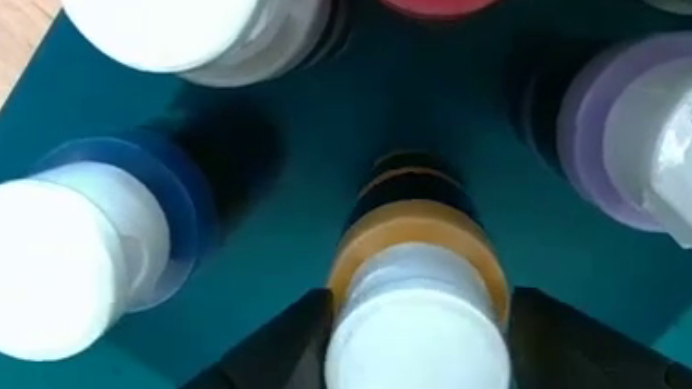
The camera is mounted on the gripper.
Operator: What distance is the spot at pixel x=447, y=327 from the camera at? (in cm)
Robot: 8.2cm.
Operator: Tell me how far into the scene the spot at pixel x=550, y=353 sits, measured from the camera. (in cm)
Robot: 8.5cm.
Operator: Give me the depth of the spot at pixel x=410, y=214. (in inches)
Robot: 4.2in.
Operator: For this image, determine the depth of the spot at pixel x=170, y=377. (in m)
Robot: 0.209m.
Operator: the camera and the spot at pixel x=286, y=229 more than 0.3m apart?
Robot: No.
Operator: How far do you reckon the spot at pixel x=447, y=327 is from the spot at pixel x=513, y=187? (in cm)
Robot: 10.7cm.
